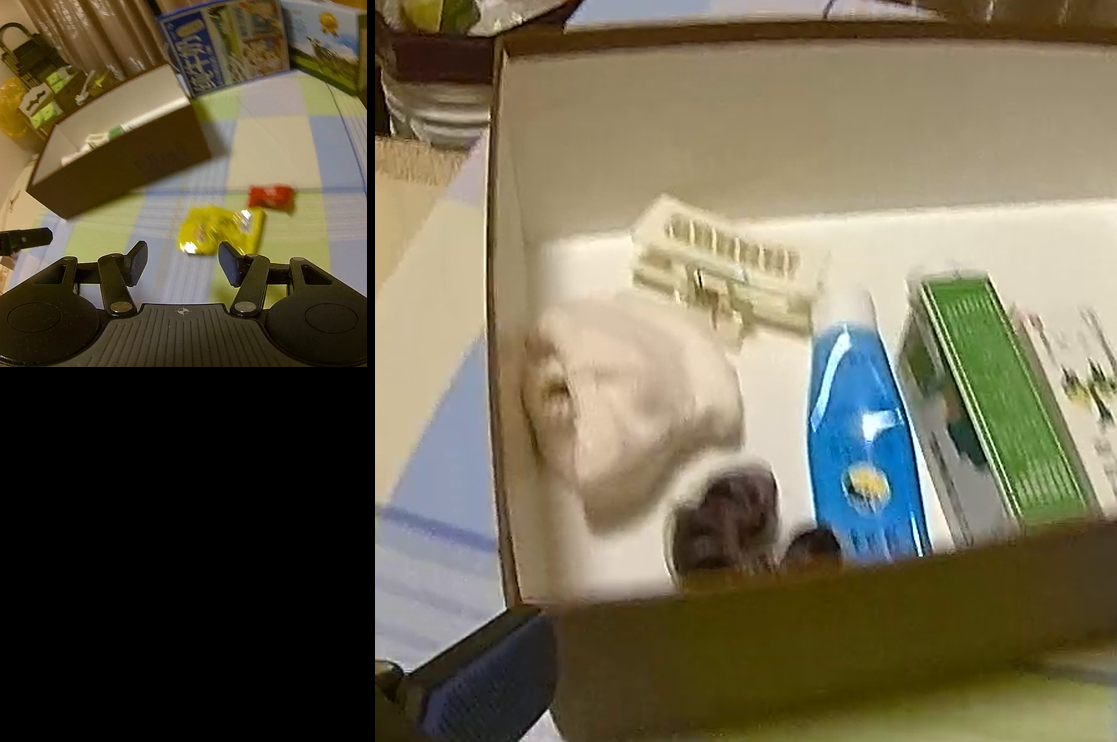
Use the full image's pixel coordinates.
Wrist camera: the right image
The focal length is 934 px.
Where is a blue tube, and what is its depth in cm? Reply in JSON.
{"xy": [861, 428], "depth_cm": 36.4}
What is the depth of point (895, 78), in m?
0.401
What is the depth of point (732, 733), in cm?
30.1
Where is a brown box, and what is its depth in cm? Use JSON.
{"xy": [817, 659], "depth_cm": 26.2}
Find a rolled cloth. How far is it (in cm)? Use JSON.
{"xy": [630, 398], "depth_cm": 32.2}
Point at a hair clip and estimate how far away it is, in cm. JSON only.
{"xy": [730, 260], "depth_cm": 39.8}
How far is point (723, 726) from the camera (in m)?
0.298
